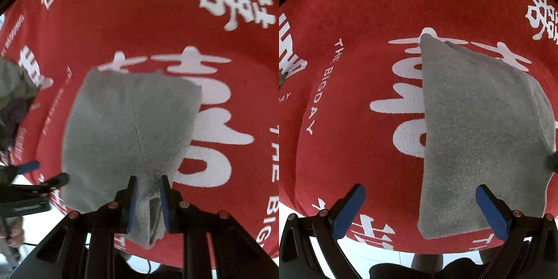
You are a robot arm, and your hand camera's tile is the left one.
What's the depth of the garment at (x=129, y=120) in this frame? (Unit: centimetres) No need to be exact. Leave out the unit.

22

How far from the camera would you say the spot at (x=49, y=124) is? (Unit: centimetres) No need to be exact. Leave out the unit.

43

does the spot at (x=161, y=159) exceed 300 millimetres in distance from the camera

No.

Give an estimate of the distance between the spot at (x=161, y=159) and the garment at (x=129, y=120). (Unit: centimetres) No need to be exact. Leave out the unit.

8

